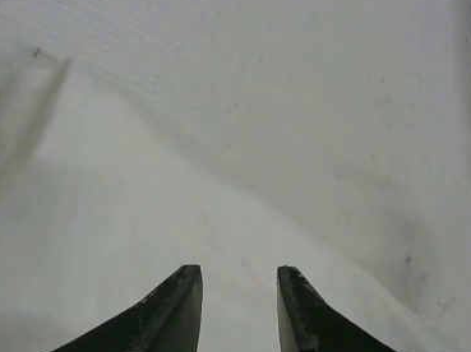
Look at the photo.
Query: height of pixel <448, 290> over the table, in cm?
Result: 0.0cm
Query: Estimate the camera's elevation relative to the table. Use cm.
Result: 20.2cm
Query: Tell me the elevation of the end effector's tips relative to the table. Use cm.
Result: 9.5cm
